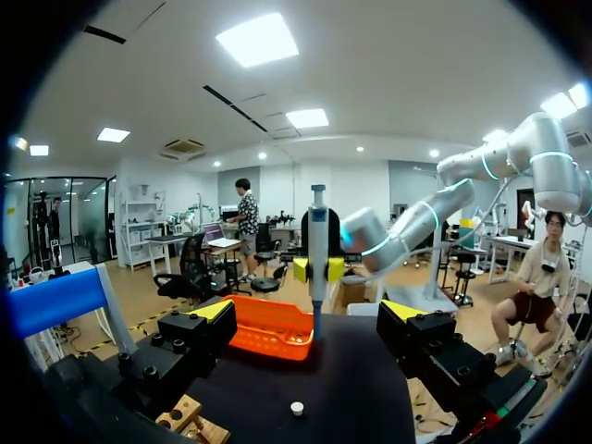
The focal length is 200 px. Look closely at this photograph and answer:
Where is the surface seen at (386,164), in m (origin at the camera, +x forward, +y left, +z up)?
(4.742, -2.171, 1.798)

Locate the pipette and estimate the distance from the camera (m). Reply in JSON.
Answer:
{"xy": [316, 240], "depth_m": 0.232}

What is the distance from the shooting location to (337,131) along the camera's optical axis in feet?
11.078

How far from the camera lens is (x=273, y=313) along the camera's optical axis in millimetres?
540

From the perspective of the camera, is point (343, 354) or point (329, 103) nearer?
point (343, 354)

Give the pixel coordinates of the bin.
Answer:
(269, 327)

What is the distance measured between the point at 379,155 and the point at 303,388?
4998mm

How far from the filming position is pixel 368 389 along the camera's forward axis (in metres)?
0.288

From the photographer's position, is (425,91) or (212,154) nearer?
(425,91)

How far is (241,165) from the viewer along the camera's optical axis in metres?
5.323

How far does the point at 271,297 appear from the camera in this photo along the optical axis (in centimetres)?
247.3

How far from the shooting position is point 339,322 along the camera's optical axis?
57.7 centimetres

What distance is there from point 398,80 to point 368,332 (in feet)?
7.948

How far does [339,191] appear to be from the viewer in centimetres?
507.8

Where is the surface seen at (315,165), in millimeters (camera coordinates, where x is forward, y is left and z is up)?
(4943, -280, 1731)

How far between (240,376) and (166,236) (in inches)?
132.29

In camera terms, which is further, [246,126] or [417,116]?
[246,126]

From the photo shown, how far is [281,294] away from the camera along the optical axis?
8.421 ft

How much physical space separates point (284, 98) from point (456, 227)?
15.117 ft
